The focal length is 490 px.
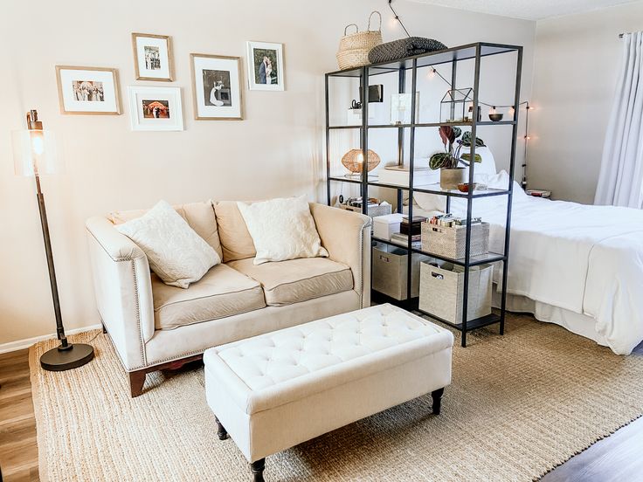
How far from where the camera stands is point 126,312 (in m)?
2.32

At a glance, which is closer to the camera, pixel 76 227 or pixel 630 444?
pixel 630 444

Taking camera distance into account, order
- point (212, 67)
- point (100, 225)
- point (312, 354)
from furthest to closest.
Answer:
point (212, 67) > point (100, 225) > point (312, 354)

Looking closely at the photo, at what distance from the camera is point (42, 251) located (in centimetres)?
304

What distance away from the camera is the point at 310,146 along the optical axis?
12.7ft

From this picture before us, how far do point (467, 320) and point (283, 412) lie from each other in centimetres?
165

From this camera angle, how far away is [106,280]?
8.55 ft

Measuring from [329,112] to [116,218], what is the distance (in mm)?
1861

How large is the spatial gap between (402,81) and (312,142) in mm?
833

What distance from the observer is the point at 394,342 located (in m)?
2.05

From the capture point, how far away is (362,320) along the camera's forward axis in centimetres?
234

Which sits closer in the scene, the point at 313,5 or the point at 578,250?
the point at 578,250

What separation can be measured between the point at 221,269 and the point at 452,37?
3060 millimetres

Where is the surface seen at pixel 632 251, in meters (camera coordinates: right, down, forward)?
(1.76, 0.06, 2.76)

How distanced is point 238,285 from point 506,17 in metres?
4.02

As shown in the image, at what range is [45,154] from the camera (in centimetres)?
259

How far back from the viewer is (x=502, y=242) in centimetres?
335

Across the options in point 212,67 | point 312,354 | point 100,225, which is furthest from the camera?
point 212,67

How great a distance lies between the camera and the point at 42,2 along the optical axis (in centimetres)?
283

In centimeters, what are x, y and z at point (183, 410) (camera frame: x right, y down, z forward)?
(-66, 81, 231)

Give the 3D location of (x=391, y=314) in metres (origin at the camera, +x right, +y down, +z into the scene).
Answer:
(0.34, 0.36, 2.37)

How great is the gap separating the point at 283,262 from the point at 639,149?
3.58 metres
